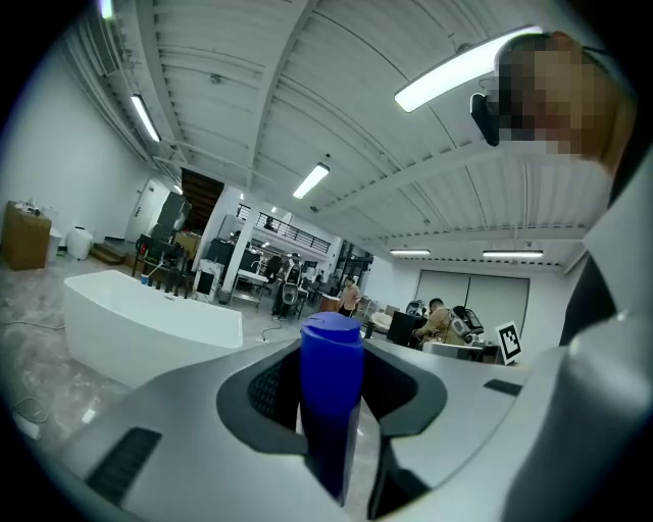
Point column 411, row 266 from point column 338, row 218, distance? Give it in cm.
Roughly 334.4 cm
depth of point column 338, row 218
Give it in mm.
Roughly 4092 mm
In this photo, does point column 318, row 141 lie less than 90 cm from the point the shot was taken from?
No
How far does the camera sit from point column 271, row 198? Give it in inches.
Roughly 142.3 in
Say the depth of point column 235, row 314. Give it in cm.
Roughly 139.6 cm
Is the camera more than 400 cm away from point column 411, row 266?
Yes
